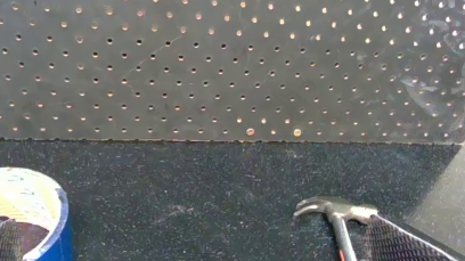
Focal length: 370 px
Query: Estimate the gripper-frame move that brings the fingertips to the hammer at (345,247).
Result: Right: 109mm, down: 146mm, forward: 119mm
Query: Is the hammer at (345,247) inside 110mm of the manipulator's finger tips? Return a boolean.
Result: False
